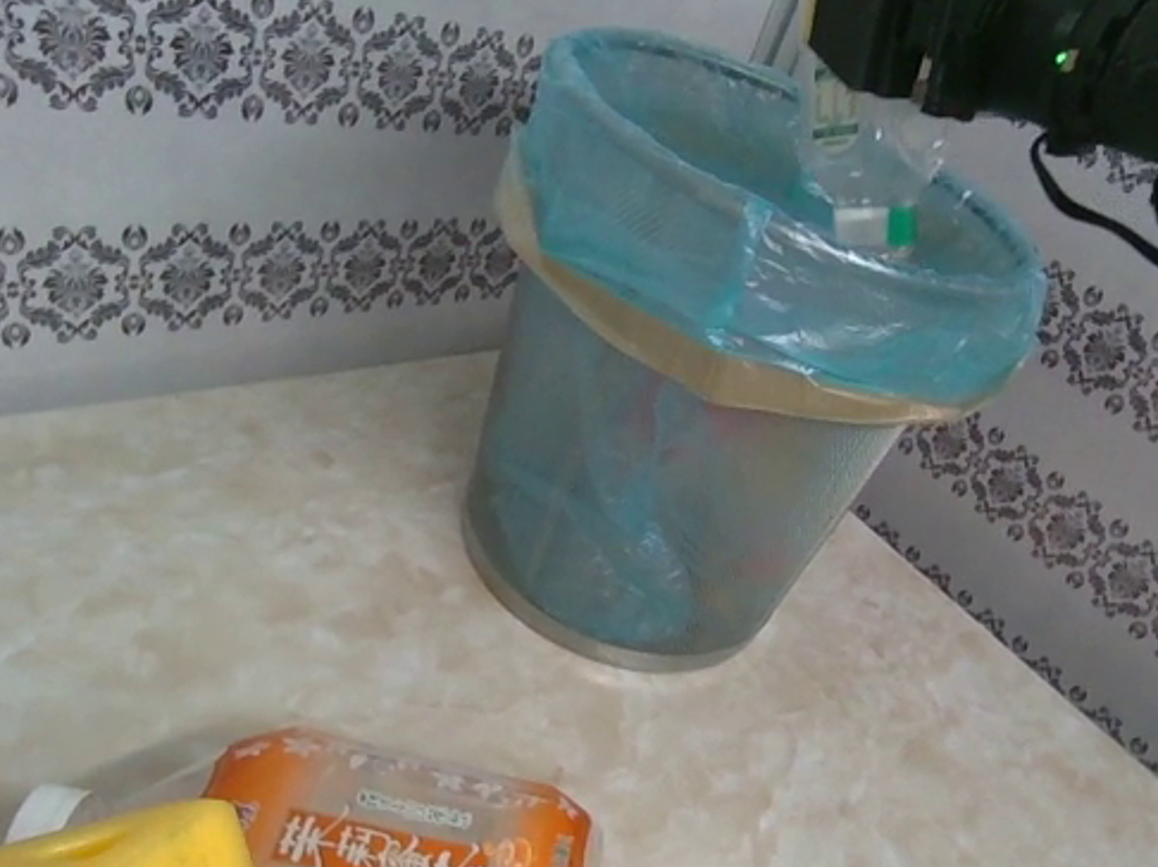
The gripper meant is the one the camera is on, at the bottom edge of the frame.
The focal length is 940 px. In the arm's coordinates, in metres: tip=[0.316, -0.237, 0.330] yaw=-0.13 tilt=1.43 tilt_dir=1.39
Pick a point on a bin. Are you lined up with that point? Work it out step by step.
Bin: pixel (713, 370)
Where the gripper would land, going straight down: below the image
Gap right in the image ~ 0.035 m
Gap up in the image ~ 0.306 m
Image right, in the arm's axes = (cos(yaw), sin(yaw)) = (cos(-0.13), sin(-0.13)) = (0.992, -0.130)
Image up, in the arm's axes = (-sin(yaw), cos(yaw)) = (0.130, 0.992)
Move = gap right * image right + gap up * image up = 0.035 * (0.992, -0.130) + 0.306 * (0.130, 0.992) = (0.075, 0.299) m
New position = tip + move = (0.316, -0.237) + (0.075, 0.299) = (0.391, 0.062) m
Length of the move = sqrt(0.075**2 + 0.299**2) = 0.308 m
Lined up (within 0.02 m)? 0.308 >= 0.02, so no
